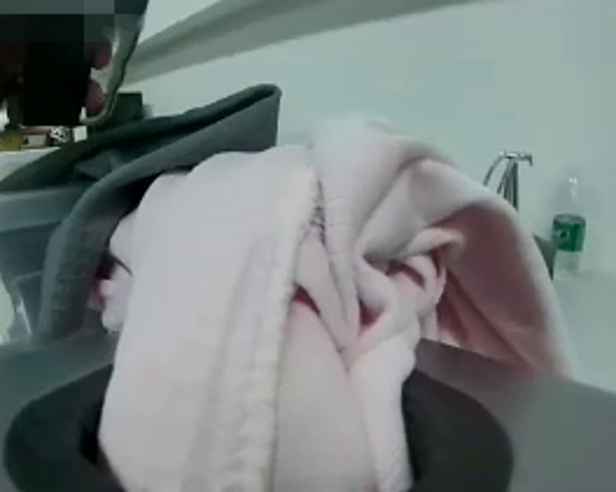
Measured in 3D, the distance from the spot at pixel column 141, row 61 to the spot at pixel column 484, row 150 is 2012 mm.
From the camera's viewpoint, the farther of the spot at pixel column 579, row 29 and the spot at pixel column 313, row 99 is the spot at pixel column 313, row 99.
Depth-wise, of the spot at pixel column 484, row 150 and the spot at pixel column 218, row 94, the nearer is the spot at pixel column 484, row 150.
From the viewpoint, the spot at pixel column 141, row 61 is farther than the spot at pixel column 199, row 82 by approximately 387 mm.
In this image, the depth of the spot at pixel column 540, row 17 is roughly 557 mm.
